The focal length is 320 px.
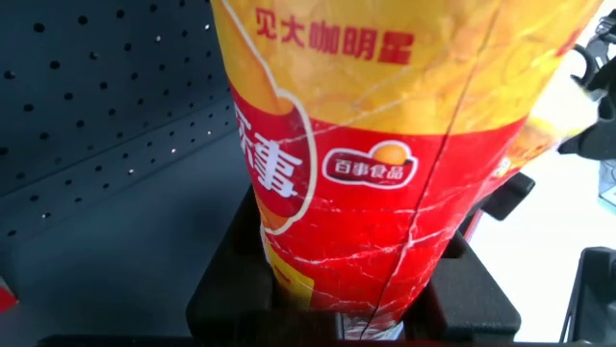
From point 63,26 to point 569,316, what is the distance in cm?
66.0

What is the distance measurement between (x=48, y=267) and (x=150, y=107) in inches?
6.04

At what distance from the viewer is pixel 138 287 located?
25.8 centimetres

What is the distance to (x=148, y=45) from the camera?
0.251 meters

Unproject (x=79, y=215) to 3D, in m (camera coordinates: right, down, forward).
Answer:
(-0.207, 0.035, 0.285)

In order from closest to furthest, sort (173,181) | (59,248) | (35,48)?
(35,48)
(59,248)
(173,181)

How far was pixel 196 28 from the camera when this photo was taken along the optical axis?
276 millimetres

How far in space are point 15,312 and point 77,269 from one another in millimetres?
43

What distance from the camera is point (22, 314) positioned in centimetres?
22.5

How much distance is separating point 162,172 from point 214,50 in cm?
13.9

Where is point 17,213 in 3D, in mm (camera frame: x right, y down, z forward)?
(-226, 28, 244)

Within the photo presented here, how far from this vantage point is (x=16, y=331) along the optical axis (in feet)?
0.717

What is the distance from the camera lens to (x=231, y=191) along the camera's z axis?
1.148 ft

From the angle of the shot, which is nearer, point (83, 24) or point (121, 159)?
point (83, 24)

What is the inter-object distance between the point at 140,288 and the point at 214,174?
0.141 m

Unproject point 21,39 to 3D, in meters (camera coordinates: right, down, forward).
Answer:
(-0.170, -0.082, 0.187)

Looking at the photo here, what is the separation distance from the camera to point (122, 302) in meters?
0.248

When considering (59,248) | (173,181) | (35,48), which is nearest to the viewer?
(35,48)

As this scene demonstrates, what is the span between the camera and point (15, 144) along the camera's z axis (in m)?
0.216

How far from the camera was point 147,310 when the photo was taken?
248 mm

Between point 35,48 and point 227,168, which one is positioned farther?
point 227,168

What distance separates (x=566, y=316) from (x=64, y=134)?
0.651m
